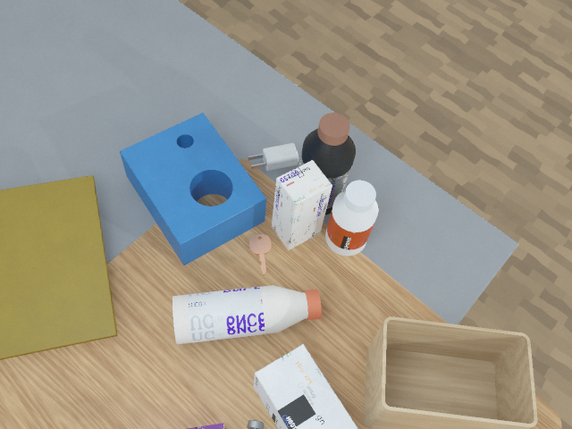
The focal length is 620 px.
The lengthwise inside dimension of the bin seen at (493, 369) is 12.6 cm.
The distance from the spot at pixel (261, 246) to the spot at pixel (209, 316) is 11.6 cm.
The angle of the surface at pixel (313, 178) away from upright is 90°.
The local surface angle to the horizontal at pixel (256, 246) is 0°.
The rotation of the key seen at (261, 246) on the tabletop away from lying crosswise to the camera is 83°.
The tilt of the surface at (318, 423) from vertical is 90°.
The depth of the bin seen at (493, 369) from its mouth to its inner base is 8.2 cm.
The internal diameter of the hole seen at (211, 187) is 4.5 cm.
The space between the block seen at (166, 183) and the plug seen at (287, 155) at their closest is 2.1 cm.
